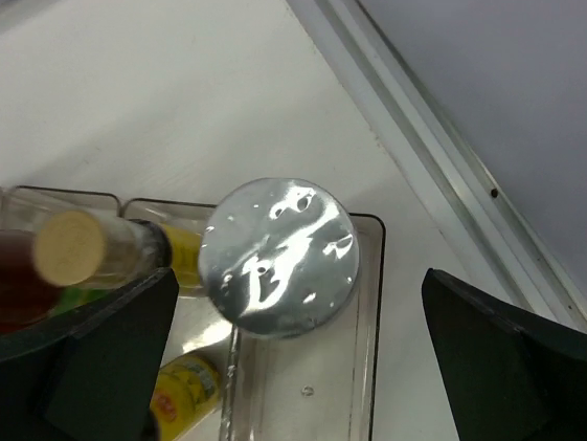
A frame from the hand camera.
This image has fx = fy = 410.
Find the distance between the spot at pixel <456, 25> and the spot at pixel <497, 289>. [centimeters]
~17.9 cm
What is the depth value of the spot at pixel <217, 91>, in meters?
~0.315 m
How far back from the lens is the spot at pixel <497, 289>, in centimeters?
~28.8 cm
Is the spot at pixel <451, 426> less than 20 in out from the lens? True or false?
true
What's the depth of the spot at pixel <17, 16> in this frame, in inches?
~13.8 in
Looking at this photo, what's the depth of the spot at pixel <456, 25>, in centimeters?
~26.0 cm
